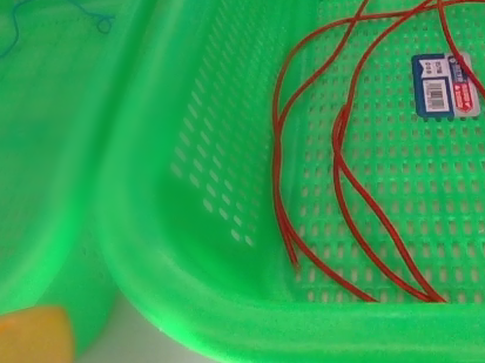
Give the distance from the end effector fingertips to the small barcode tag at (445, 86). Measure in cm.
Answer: Around 21.4 cm, I'd say.
